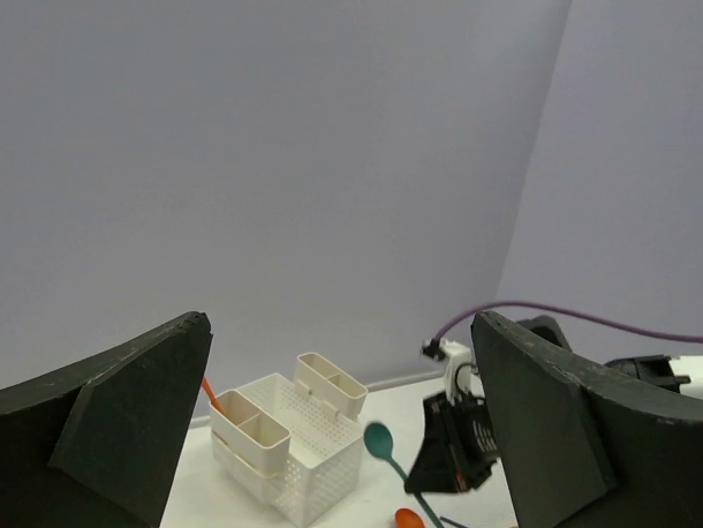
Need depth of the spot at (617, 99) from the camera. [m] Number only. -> 0.809
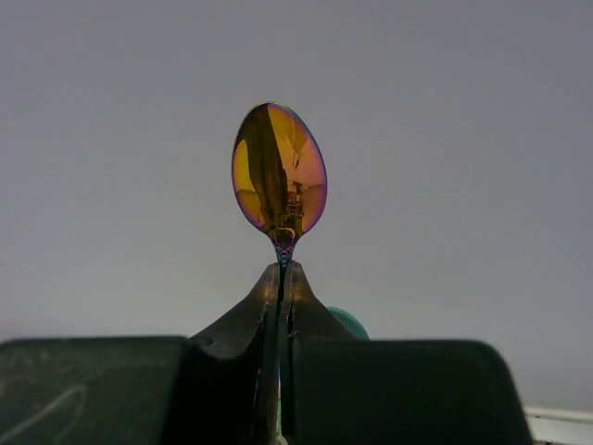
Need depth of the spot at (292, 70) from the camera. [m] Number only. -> 0.199
